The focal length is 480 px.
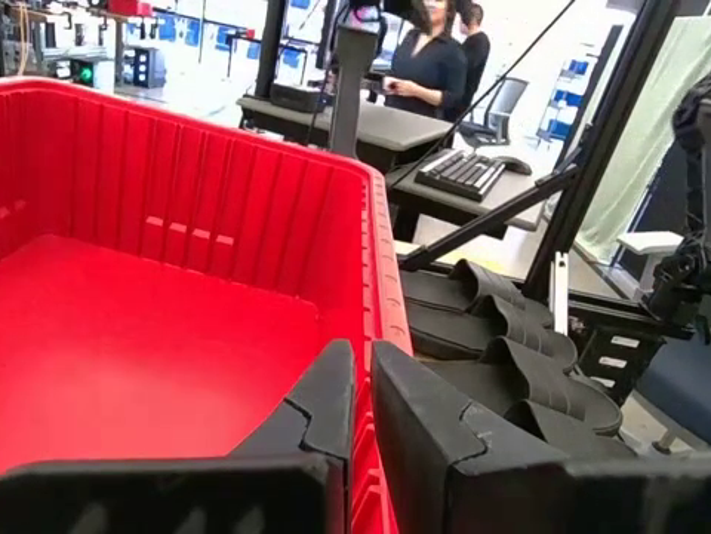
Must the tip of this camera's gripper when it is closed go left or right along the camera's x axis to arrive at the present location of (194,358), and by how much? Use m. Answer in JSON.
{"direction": "left", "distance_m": 0.156}

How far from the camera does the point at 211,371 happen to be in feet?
1.440

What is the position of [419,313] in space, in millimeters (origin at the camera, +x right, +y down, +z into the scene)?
(84, 62, 647)

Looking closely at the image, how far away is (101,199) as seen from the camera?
57.2 centimetres

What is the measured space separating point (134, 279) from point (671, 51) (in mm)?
4581

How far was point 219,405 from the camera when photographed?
0.406 m

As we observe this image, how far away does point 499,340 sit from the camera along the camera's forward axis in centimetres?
57.4

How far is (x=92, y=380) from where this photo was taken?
39.0cm

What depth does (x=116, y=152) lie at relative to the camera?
55.5 centimetres

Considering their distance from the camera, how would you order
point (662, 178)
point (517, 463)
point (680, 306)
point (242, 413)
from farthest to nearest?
1. point (662, 178)
2. point (680, 306)
3. point (242, 413)
4. point (517, 463)

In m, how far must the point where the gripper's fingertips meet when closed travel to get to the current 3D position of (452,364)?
0.473

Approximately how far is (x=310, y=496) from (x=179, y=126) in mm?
574

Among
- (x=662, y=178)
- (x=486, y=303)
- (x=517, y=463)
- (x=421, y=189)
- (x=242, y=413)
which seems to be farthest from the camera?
(x=662, y=178)

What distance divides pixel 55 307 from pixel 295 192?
282 millimetres

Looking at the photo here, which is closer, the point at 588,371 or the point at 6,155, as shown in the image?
the point at 6,155

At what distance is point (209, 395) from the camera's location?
1.354 feet

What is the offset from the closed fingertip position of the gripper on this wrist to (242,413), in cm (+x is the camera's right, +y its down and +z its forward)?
(-9.9, 10.5, 29.5)

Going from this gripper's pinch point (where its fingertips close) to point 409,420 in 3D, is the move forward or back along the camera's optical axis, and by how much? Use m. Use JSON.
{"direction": "back", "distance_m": 0.034}

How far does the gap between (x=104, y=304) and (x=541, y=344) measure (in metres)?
0.508

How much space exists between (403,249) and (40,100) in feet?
2.034

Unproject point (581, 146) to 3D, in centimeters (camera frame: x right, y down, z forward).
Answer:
(33.9, -18.2, 75.0)

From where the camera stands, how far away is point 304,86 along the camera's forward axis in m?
1.277

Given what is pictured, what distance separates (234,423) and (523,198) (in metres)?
0.567

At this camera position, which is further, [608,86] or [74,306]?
[608,86]

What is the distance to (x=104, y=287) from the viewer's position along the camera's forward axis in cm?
51.1

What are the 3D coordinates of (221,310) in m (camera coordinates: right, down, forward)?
(-0.151, 0.049, 0.528)

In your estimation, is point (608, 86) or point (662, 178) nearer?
point (608, 86)
